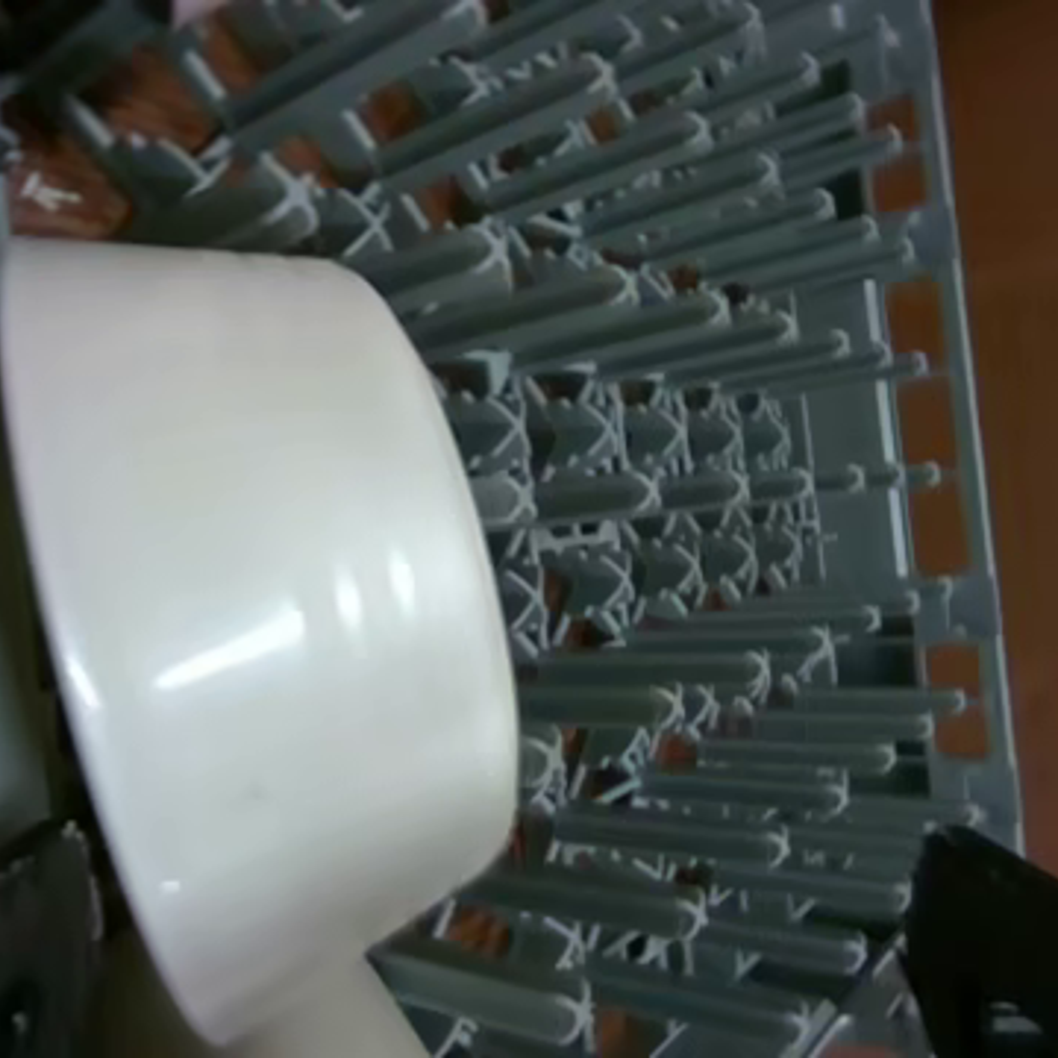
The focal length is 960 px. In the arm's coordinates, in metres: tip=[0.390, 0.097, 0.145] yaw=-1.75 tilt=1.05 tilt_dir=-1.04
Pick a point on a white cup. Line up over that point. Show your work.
White cup: at (274, 618)
Where the gripper would land: (338, 850)
Offset right in the picture ~ -0.011 m
Offset up in the picture ~ 0.026 m
Picture right, in the arm's axes = (cos(yaw), sin(yaw)) = (cos(-1.75), sin(-1.75)) = (-0.178, -0.984)
Picture up, in the arm's axes = (-sin(yaw), cos(yaw)) = (0.984, -0.178)
Move = offset right * picture right + offset up * picture up = -0.011 * (-0.178, -0.984) + 0.026 * (0.984, -0.178) = (0.028, 0.006) m
Target = tip + move = (0.390, 0.097) + (0.028, 0.006) = (0.418, 0.103) m
Distance to move = sqrt(0.028**2 + 0.006**2) = 0.029 m
Lined up to begin with (within 0.02 m)? 0.029 >= 0.02, so no
